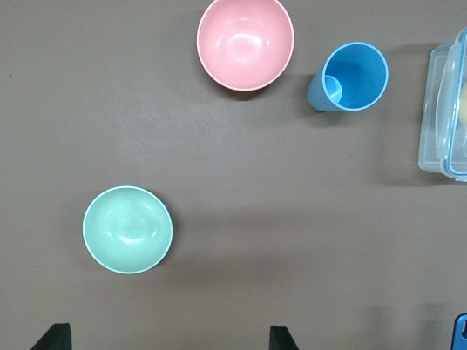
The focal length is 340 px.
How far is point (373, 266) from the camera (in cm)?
56.7
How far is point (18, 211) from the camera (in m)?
0.558
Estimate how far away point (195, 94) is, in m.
0.529
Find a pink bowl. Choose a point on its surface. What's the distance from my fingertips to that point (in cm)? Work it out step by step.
Where the fingertips would meet: pixel (173, 333), depth ~ 16.4 cm
Pink bowl: pixel (244, 35), depth ~ 50.3 cm
Ahead = object depth - fingertip depth = 50.3 - 16.4 = 33.9 cm
Right of the fingertips ~ 8.4 cm
Down from the fingertips ~ -32.3 cm
Total distance = sqrt(ahead**2 + right**2 + down**2) = sqrt(33.9**2 + 8.4**2 + (-32.3)**2) = 47.6 cm
